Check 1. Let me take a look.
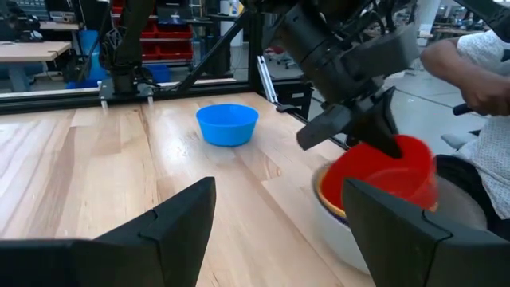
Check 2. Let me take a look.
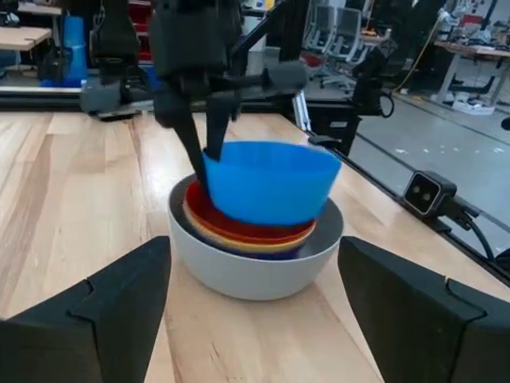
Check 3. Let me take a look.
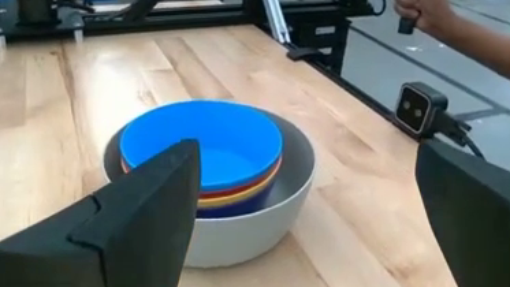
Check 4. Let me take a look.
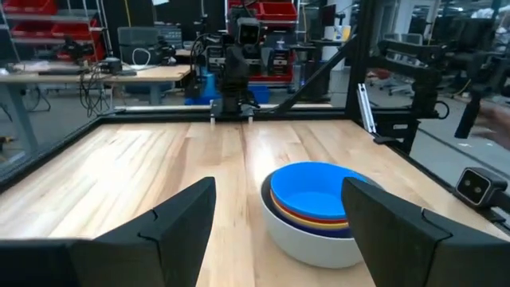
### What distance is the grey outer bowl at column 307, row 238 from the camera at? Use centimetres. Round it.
25 cm

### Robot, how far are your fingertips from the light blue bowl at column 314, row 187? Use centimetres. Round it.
26 cm

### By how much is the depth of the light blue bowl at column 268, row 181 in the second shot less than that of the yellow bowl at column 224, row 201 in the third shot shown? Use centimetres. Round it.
4 cm

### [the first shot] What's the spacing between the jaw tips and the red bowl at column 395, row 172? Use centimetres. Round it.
24 cm

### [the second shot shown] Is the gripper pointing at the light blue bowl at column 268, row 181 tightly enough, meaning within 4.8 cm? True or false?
true

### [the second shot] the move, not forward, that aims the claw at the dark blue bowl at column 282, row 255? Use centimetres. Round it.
3 cm to the right, 8 cm down

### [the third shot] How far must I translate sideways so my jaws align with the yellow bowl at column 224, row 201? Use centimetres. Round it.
4 cm to the left

